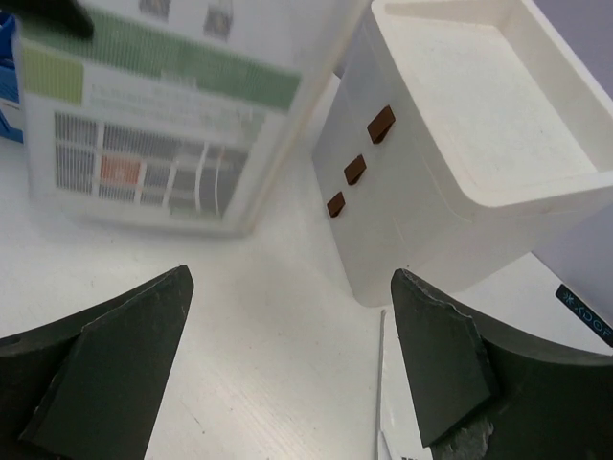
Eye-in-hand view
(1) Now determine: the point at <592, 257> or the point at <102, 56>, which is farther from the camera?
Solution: Seen from the camera, of the point at <592, 257> and the point at <102, 56> the further one is the point at <592, 257>.
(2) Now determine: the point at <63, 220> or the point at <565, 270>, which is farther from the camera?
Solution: Seen from the camera, of the point at <63, 220> and the point at <565, 270> the further one is the point at <565, 270>.
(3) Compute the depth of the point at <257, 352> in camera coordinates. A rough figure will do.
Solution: In camera coordinates, the point at <257, 352> has a depth of 439 mm.
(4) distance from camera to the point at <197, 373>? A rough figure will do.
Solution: The estimated depth of the point at <197, 373> from the camera is 413 mm.
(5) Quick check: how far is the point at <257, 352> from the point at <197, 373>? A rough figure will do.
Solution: The segment joining the point at <257, 352> and the point at <197, 373> has a length of 69 mm.
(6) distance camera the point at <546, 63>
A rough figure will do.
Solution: The point at <546, 63> lies at roughly 399 mm from the camera.
